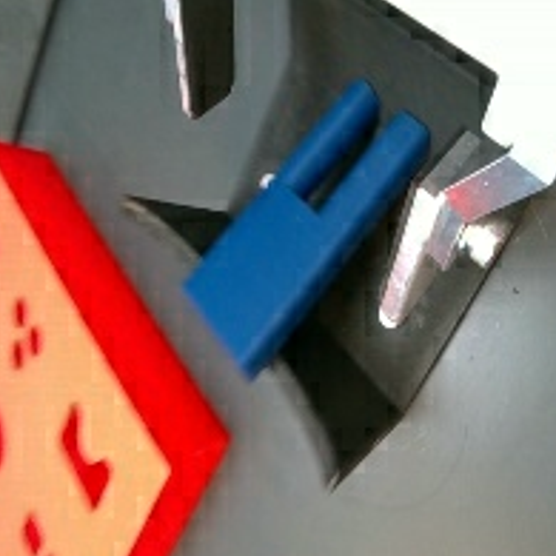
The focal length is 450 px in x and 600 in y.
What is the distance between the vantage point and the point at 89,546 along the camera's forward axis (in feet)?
0.779

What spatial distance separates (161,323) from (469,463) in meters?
0.181

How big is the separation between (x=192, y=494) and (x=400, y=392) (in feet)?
0.415

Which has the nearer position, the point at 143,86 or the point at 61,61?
the point at 143,86

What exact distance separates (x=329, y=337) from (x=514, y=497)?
0.286 feet

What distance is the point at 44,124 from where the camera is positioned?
34.2 cm

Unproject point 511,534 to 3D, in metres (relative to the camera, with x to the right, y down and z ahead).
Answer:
(0.092, 0.076, 0.178)

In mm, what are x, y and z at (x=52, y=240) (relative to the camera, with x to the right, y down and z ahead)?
(-139, -17, 270)

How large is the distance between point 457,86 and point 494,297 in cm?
6.6

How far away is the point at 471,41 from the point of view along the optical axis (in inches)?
2.93

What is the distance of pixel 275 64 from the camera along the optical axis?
0.233 metres

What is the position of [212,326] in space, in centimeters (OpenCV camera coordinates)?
(-2.3, 1.3, 15.8)

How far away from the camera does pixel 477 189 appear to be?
0.319ft

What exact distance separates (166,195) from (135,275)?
0.047 metres

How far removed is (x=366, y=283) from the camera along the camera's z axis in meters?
0.201

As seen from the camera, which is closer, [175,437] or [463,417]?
[463,417]

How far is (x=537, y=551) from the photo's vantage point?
0.174 meters

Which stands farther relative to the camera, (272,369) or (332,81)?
(332,81)

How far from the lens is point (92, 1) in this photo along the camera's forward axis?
31.1 cm

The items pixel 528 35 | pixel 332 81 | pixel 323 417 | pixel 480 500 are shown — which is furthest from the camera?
pixel 332 81

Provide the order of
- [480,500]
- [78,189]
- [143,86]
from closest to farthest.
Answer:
[480,500]
[143,86]
[78,189]

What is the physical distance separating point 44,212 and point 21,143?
0.354 ft

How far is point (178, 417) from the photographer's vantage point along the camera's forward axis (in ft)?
0.770
